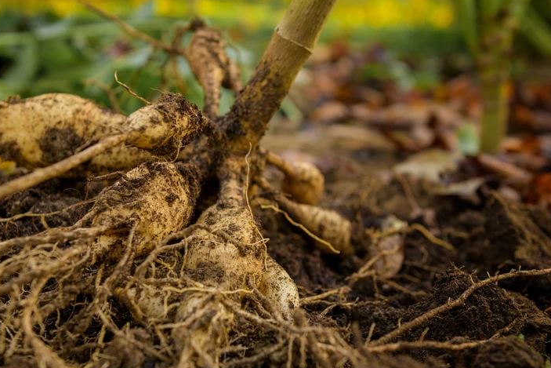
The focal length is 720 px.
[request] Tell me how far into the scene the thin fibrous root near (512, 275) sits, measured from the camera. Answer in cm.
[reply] 36.5 cm
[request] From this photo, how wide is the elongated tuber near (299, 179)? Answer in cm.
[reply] 2.6 cm
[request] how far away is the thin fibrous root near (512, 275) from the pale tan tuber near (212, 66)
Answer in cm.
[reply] 21.9 cm
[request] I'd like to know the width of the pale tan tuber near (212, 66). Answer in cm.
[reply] 2.9 cm
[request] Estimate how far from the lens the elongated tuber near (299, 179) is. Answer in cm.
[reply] 46.3 cm
